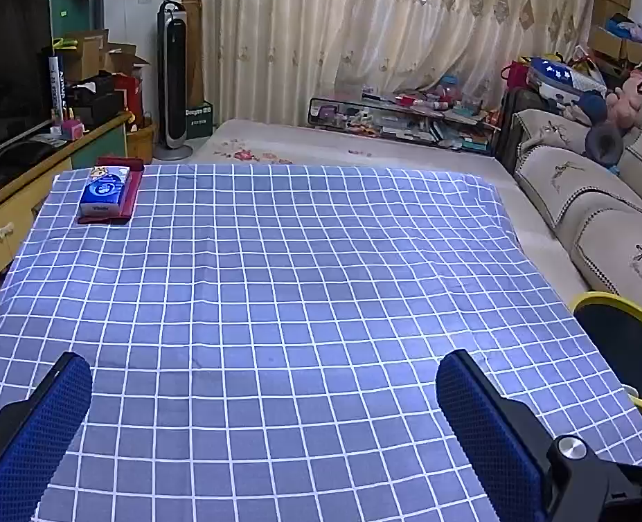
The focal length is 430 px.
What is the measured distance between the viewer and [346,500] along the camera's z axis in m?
0.248

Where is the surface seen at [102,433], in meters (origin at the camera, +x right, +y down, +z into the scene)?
(-0.149, 0.125, 0.254)

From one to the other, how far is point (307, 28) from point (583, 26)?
203.8 cm

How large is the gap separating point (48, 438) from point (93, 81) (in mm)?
2204

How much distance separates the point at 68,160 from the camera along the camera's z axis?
155.3cm

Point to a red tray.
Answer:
(132, 194)

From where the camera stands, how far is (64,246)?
0.420 m

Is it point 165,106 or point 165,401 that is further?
point 165,106

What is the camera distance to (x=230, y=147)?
221.7cm

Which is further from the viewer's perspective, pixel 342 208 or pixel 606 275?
pixel 606 275

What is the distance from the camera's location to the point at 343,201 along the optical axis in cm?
57.9

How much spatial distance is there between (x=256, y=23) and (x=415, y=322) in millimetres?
2778

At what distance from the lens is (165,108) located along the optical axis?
231.2cm

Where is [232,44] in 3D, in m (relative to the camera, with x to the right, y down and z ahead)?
(-0.580, -1.503, 2.644)

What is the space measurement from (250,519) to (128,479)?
3.29 inches

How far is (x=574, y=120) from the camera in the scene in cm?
205.9

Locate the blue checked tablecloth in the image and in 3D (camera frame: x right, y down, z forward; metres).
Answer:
(262, 311), at (-0.053, 0.046, 0.388)

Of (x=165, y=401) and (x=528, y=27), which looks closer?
(x=165, y=401)

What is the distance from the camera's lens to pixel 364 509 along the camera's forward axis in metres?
0.244
